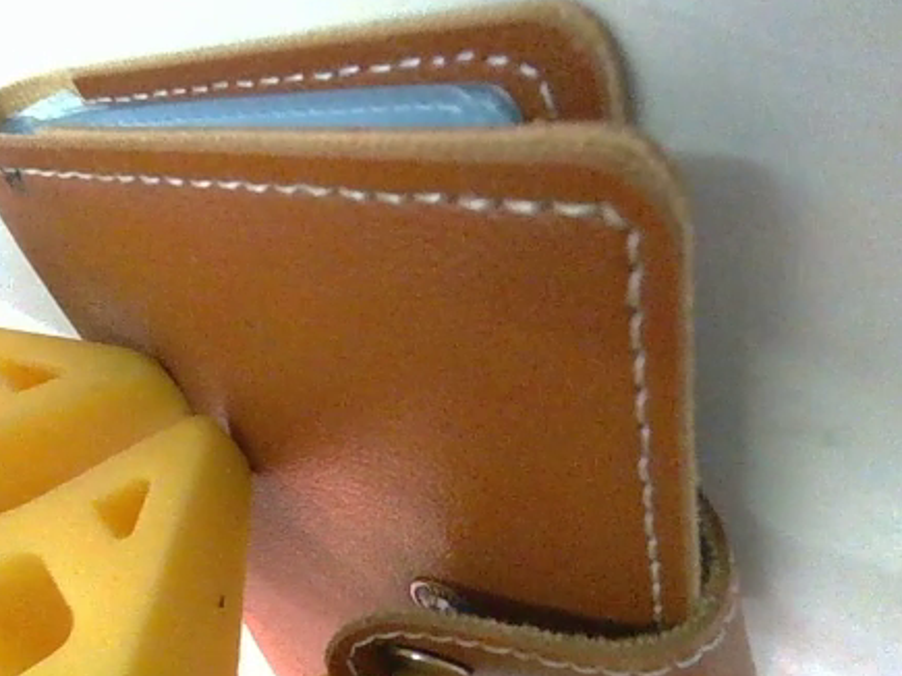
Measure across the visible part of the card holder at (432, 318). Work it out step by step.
True span ≈ 6.0 cm
Edge pixels: (301, 36), (391, 670)
Apparent span = sqrt((391 - 301)^2 + (670 - 36)^2) = 640 px
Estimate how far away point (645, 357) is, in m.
0.050
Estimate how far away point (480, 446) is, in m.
0.065
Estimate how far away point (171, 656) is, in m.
0.078
